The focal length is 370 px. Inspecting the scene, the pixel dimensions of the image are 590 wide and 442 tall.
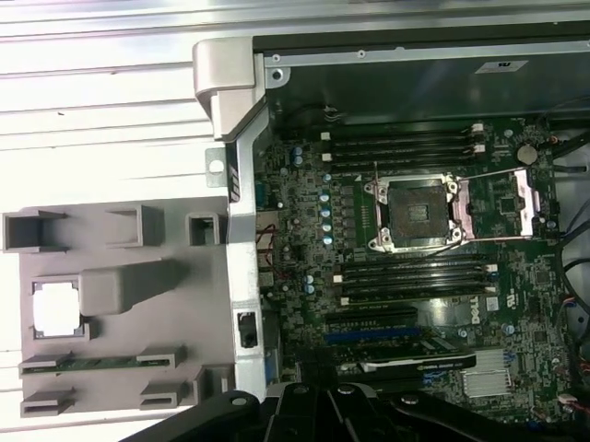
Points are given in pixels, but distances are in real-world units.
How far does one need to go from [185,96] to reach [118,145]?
0.284 feet

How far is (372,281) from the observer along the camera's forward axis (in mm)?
356

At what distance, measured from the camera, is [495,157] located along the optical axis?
0.365m

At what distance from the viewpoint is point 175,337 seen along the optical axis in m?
0.363

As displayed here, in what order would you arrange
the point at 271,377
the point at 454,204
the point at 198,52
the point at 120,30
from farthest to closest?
the point at 120,30, the point at 454,204, the point at 271,377, the point at 198,52

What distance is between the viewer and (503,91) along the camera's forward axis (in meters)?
0.300

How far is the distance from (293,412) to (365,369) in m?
0.213

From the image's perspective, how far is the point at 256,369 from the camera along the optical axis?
0.665ft

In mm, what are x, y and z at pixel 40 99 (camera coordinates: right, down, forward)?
(-265, -131, 375)

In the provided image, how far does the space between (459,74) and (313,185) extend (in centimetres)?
15.9

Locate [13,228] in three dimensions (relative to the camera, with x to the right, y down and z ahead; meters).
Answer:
(-0.259, 0.003, 0.331)

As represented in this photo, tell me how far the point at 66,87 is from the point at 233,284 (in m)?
0.320

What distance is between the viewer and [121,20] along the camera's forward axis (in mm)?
380

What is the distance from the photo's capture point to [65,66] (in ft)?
1.236

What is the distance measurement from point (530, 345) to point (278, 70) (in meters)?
0.354

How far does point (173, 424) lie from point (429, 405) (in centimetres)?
7.1

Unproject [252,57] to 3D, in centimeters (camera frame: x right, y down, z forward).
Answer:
(-2.5, -9.7, 20.9)

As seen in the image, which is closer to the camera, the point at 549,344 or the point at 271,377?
the point at 271,377

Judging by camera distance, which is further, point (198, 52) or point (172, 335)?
point (172, 335)

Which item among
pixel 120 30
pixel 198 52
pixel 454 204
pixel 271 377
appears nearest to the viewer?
pixel 198 52

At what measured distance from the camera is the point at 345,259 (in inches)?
14.08

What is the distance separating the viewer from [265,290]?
348mm
